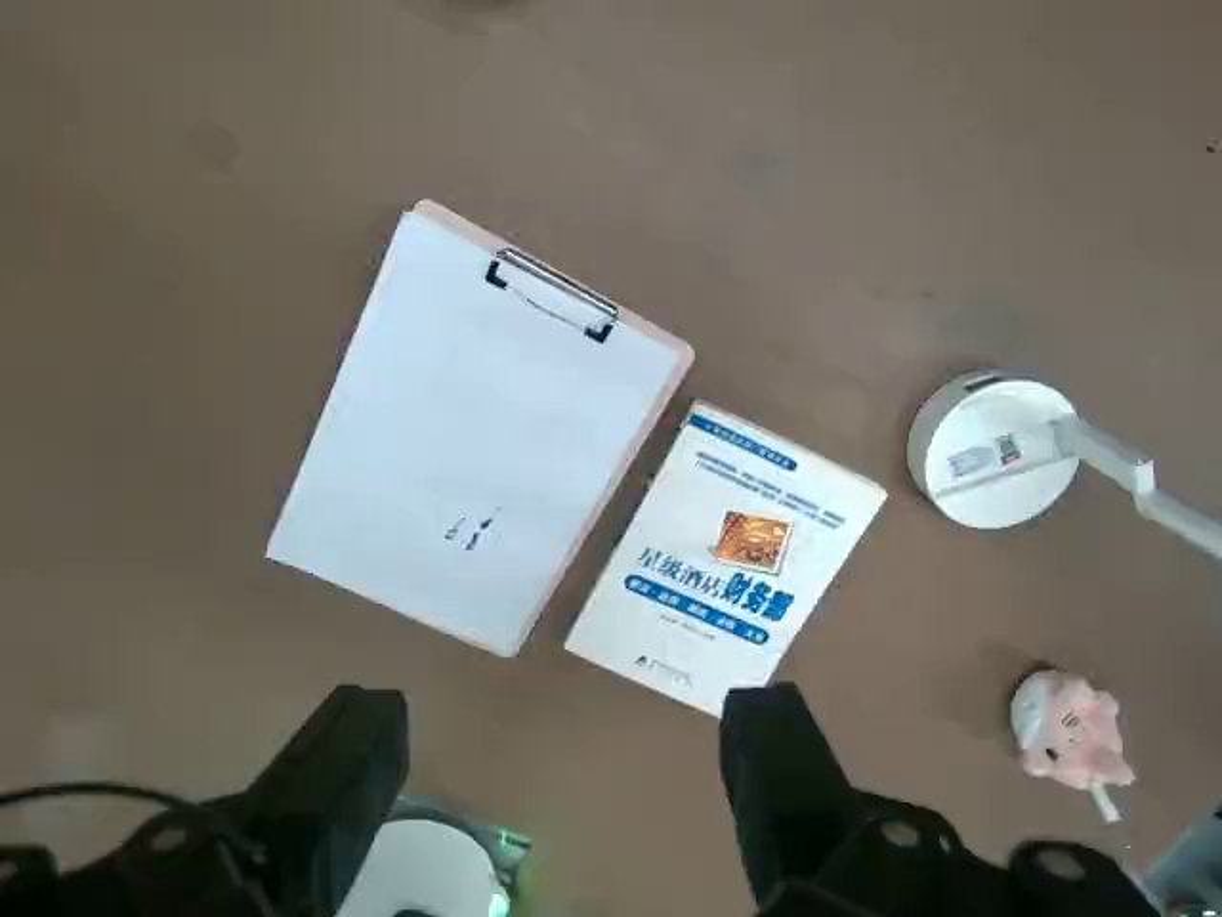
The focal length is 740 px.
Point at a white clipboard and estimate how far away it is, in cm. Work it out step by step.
Position in the image: (499, 392)
Edges: (339, 373), (598, 515)
Size in pixels = sqrt((598 - 339)**2 + (515 - 373)**2) = 295 px
Physical size ~ 22.4 cm
Distance from the camera = focal length * physical size / size in pixels = 740 * 22.4 / 295 = 56.2 cm
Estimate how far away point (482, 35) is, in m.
0.471
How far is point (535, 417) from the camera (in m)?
0.557
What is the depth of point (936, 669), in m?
0.655
